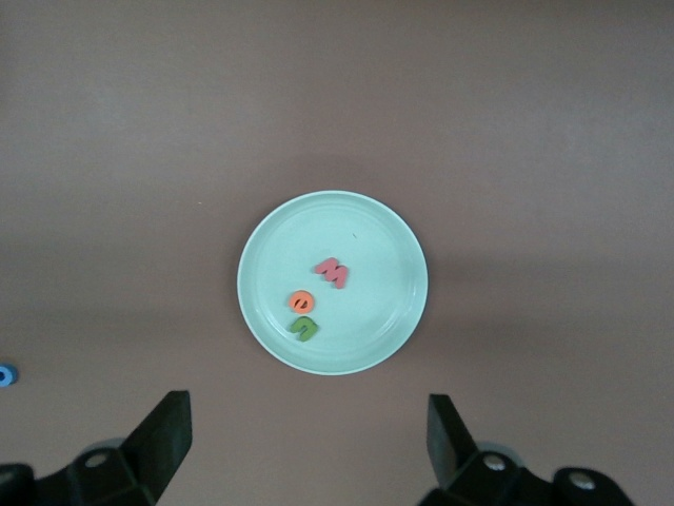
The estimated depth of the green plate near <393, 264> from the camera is 440 mm.
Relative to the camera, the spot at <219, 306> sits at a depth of 451 mm.
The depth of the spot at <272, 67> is 410 mm.
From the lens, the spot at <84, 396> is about 466 mm away.
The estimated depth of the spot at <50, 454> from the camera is 478 mm.
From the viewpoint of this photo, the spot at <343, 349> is 455 mm away.
